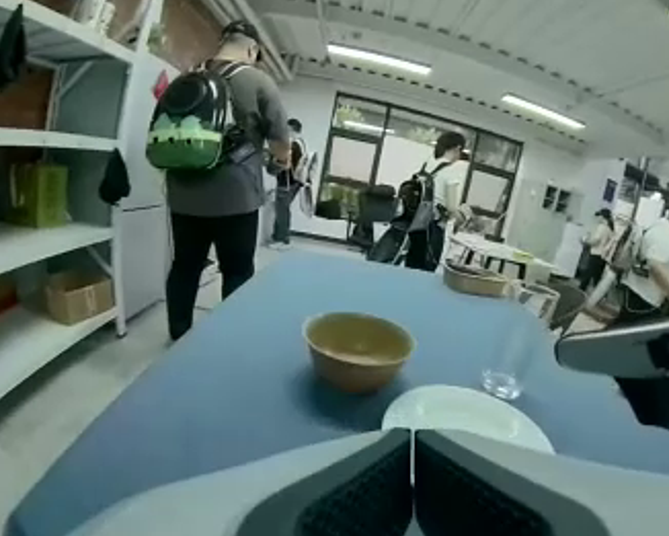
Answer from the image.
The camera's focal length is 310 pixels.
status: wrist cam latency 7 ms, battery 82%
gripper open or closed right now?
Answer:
Closed, fingertips together
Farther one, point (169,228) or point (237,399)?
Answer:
point (169,228)
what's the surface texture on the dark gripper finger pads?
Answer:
The dark pads have a fine, grid-like textured pattern.
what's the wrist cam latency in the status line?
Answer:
The wrist cam latency is 7 ms.
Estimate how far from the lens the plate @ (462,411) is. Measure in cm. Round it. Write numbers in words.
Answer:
twenty-six centimetres
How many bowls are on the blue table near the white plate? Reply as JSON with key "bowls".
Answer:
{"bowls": 1}
